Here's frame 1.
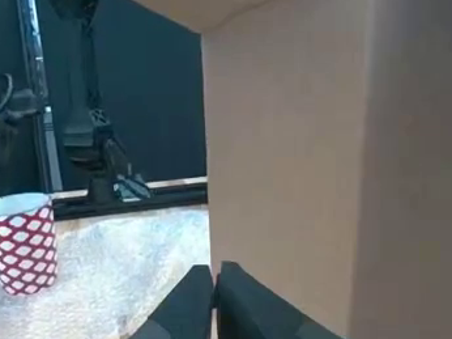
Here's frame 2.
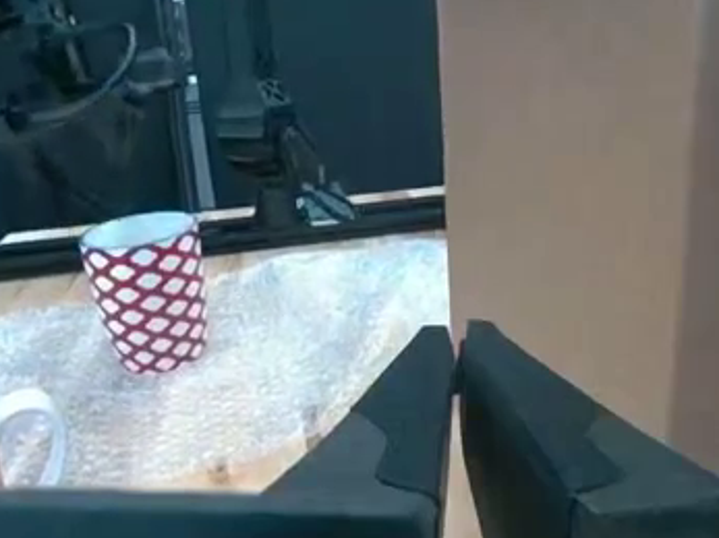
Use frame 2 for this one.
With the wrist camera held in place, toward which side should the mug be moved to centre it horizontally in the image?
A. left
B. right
B
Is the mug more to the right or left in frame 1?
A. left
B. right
A
